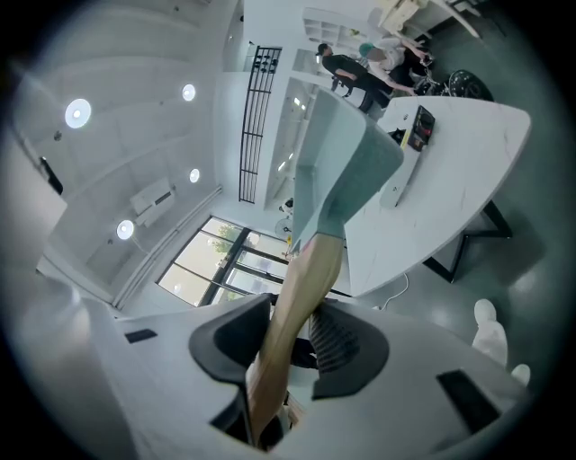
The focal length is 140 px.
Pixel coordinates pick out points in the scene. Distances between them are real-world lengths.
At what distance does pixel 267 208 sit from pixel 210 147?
12.082 ft

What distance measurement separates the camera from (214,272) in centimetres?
416.9

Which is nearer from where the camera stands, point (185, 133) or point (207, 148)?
point (185, 133)

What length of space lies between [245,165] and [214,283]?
15.010 feet

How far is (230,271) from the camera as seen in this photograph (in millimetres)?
4392

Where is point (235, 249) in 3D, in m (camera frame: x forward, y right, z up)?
(4.947, -2.046, -0.862)

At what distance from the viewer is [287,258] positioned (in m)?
5.031

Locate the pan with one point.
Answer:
[337,172]

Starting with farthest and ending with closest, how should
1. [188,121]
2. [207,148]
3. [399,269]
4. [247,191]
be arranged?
[247,191], [207,148], [188,121], [399,269]

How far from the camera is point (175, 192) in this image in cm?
420.1

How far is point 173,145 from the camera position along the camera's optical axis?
3.254 metres

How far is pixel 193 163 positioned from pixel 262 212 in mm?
3559

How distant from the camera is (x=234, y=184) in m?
5.849

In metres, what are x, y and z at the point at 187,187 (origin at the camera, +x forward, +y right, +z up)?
(4.613, -4.073, 1.592)

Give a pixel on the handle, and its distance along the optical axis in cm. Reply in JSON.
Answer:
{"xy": [301, 306], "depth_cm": 7.6}

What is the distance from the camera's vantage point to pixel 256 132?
419.1 cm

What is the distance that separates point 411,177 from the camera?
12.70 inches

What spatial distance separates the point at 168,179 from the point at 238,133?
9.887ft

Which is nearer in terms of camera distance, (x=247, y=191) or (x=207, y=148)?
(x=207, y=148)
